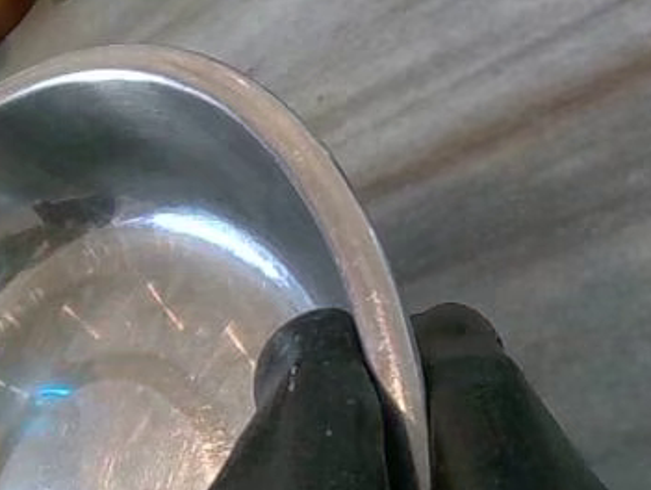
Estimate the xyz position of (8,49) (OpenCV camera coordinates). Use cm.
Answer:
(-16.8, -10.3, 41.1)

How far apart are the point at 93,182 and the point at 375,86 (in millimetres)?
75

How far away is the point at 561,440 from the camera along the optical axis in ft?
0.215

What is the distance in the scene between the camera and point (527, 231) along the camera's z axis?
0.134m

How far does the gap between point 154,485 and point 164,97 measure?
0.227ft

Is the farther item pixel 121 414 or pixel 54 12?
pixel 54 12

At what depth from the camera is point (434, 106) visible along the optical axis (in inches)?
6.68

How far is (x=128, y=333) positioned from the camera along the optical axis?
0.507ft

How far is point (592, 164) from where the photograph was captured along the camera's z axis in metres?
0.133

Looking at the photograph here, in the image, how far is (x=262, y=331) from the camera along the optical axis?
133 millimetres

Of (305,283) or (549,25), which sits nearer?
(305,283)

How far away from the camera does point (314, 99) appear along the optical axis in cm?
20.5

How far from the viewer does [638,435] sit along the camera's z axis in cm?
10.1

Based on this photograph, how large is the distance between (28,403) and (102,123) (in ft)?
0.218

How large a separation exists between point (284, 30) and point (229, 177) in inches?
4.83

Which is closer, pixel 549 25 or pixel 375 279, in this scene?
pixel 375 279

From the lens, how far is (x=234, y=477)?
66mm

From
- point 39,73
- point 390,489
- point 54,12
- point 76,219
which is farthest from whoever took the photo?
point 54,12

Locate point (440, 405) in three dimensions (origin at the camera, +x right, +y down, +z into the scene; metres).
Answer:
(0.011, 0.015, 0.069)

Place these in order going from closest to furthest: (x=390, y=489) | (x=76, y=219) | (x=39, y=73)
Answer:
(x=390, y=489) → (x=39, y=73) → (x=76, y=219)

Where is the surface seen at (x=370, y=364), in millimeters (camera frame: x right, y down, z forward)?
(4, 12, 75)

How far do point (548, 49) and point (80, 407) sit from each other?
0.400ft

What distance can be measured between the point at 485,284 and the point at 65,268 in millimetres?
91
